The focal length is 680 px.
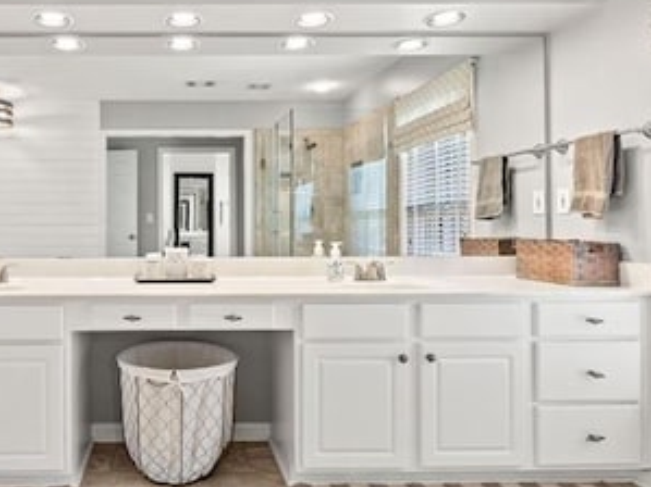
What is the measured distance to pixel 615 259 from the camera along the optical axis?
2.98 metres

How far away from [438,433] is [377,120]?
1355 millimetres

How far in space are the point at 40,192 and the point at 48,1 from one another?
0.83 m

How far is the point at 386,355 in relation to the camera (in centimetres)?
271

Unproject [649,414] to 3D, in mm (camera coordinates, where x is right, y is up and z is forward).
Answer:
(1195, -646, 2926)

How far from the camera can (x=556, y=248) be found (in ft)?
10.00

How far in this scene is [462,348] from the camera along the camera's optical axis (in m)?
2.78

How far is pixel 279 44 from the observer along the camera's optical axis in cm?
306

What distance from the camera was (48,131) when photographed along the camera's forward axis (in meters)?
2.84

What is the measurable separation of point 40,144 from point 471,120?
195cm

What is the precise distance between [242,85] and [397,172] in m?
0.80

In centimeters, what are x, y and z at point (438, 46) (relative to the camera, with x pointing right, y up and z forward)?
(49, 90, 322)

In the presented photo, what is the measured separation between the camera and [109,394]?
3092 mm

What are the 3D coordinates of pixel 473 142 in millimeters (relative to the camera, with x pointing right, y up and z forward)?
(640, 461, 3259)

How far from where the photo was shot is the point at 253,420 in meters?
3.25

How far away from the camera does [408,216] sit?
3223 millimetres

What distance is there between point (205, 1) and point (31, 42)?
0.84 meters

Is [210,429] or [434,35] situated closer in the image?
[210,429]

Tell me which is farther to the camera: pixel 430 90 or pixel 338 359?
pixel 430 90

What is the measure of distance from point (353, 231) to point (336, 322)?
62 cm
